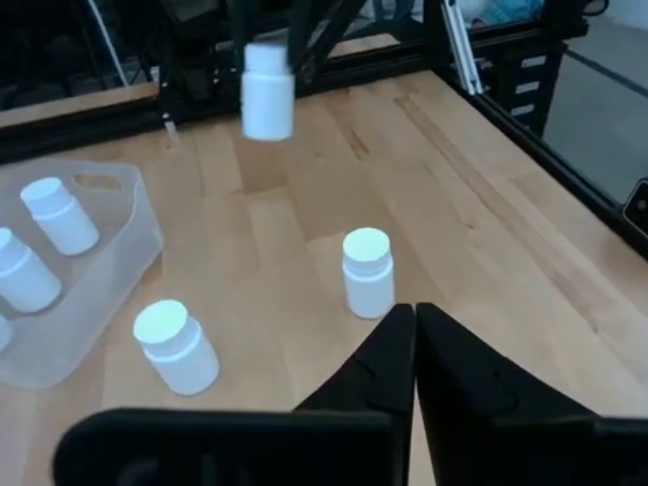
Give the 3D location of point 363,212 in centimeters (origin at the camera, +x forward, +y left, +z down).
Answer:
(46.0, -4.3, -3.2)

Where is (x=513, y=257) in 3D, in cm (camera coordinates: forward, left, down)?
(38.9, -17.5, 1.3)

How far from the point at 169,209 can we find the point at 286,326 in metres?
0.222

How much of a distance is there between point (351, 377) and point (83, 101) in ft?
2.613

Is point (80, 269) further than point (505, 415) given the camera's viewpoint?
Yes

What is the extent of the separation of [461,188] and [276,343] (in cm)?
26.0

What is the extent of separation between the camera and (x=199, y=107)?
630 mm

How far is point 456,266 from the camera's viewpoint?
1.279 ft

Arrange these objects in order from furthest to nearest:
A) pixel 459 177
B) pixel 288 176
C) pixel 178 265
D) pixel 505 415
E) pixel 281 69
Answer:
1. pixel 288 176
2. pixel 459 177
3. pixel 178 265
4. pixel 281 69
5. pixel 505 415

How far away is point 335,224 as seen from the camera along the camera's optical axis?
1.482ft

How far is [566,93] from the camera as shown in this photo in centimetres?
226.9

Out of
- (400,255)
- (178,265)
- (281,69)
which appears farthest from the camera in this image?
(178,265)

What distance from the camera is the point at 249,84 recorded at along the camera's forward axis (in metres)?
0.343

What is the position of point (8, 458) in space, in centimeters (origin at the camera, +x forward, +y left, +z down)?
(31.9, 21.9, 15.1)

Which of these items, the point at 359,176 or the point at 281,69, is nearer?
the point at 281,69

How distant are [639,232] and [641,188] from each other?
41 mm

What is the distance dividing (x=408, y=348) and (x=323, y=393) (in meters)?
0.021

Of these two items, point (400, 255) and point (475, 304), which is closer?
point (475, 304)

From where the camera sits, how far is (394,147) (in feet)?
1.770

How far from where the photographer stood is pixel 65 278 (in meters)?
0.441

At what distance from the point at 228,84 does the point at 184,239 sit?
29.1cm

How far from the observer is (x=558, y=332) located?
32.9 cm

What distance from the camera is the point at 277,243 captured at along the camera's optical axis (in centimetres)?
44.3
